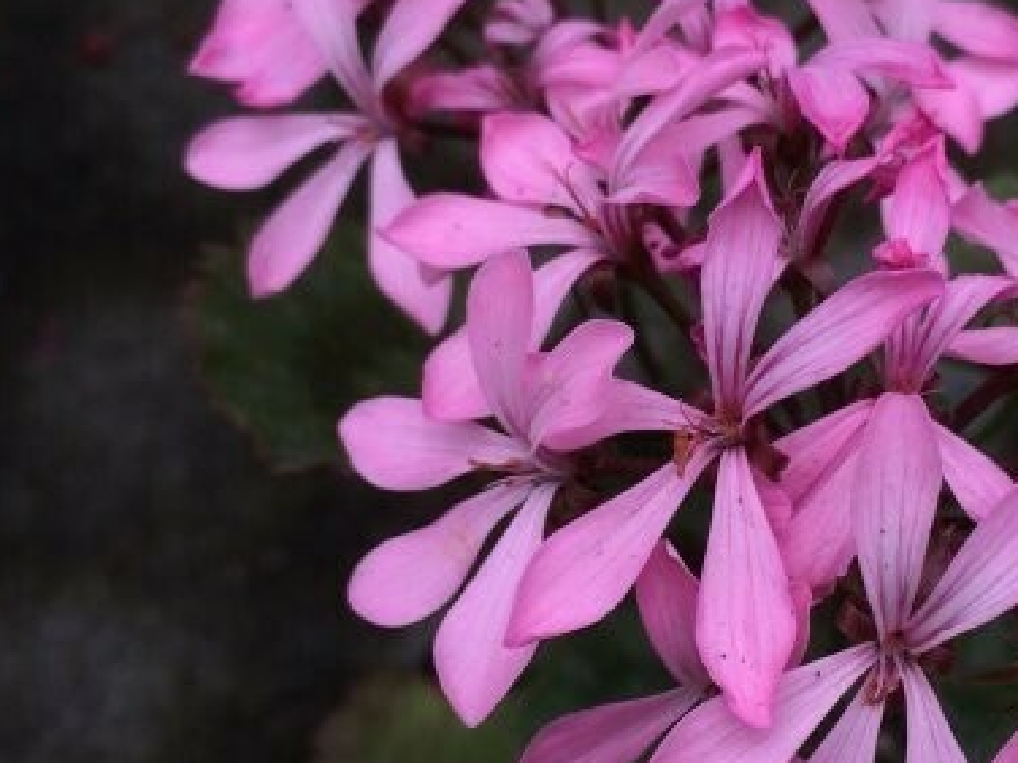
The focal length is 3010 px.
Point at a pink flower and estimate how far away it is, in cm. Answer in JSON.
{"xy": [721, 445], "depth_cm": 30.2}
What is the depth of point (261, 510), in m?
0.56
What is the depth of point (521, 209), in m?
0.32
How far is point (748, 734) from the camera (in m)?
0.29
